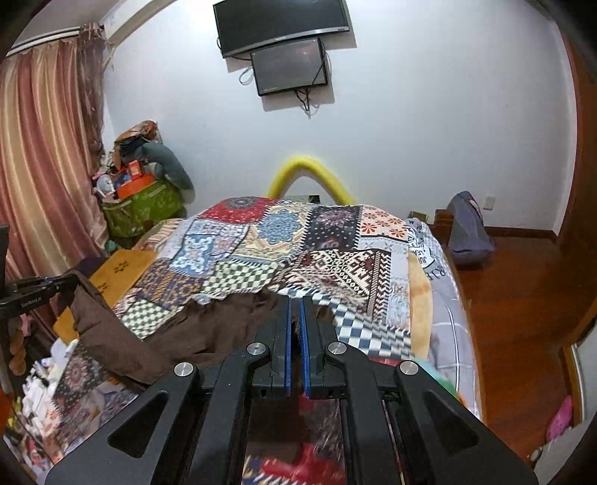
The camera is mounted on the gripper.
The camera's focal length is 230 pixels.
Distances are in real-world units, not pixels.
Between the spot at pixel (255, 265) and the spot at pixel (283, 152), the distance is 1001 mm.
The distance between the camera and the spot at pixel (250, 149) comes out to 1372 mm.
By my estimate, the spot at pixel (275, 413) is 216 mm from the camera.
The depth of the spot at pixel (310, 246) is 592 mm.
Seen from the camera, the spot at pixel (178, 114) lies at a depth of 1312 mm.
Comparing the spot at pixel (244, 59) and the spot at pixel (255, 265), the smaller distance from the camera belongs to the spot at pixel (255, 265).
Seen from the camera, the spot at pixel (283, 152) lies at a depth of 1337 mm.
